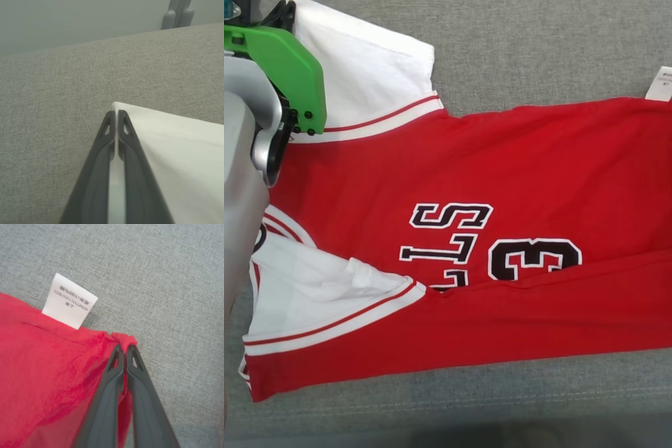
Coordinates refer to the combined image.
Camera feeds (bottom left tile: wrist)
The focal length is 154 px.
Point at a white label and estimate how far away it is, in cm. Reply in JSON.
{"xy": [69, 301], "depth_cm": 9.2}
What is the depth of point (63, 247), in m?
0.128
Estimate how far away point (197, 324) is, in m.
0.135
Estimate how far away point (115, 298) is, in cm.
12.7
